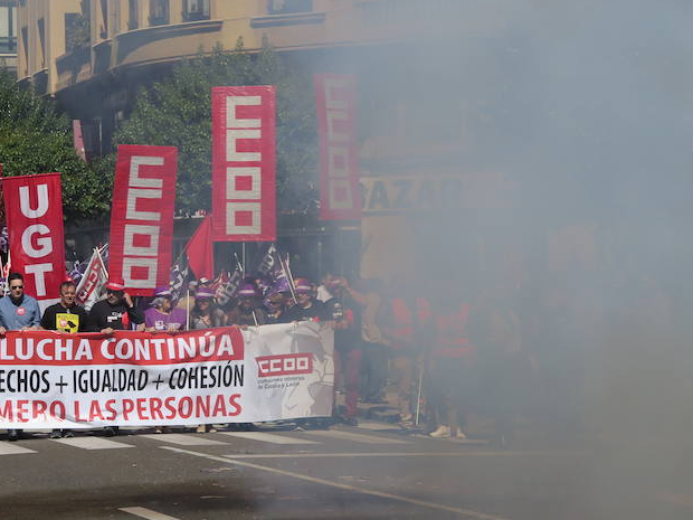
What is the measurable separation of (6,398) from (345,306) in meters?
6.30

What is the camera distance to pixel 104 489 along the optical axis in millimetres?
11424

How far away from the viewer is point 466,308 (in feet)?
28.3

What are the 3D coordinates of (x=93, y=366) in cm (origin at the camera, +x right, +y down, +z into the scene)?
(-274, 115, 1602)

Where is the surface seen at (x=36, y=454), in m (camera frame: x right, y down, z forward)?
(-2.94, 1.84, 13.99)

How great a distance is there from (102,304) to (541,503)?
25.2 feet

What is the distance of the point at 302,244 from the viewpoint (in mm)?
15410

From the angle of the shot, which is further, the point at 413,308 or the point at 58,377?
the point at 58,377

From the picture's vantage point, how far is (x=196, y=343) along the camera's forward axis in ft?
53.9

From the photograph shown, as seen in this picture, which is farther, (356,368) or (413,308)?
(356,368)

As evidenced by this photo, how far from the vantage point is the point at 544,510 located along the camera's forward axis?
9643 mm

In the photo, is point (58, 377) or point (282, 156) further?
point (58, 377)

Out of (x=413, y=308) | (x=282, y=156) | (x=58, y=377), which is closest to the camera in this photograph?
(x=413, y=308)

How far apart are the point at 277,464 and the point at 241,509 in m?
2.57

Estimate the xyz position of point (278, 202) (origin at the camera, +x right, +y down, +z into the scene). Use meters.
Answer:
(-0.53, -0.45, 11.62)

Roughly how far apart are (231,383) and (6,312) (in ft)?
8.52

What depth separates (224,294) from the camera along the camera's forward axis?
20279 millimetres

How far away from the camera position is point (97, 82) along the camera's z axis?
1147 centimetres

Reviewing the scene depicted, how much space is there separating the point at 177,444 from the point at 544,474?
15.7 feet

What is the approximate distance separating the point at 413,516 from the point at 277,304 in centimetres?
785

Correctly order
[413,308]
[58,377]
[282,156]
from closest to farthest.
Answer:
[413,308], [282,156], [58,377]

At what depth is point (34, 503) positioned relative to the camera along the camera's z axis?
10721mm

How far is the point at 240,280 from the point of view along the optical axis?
1901cm
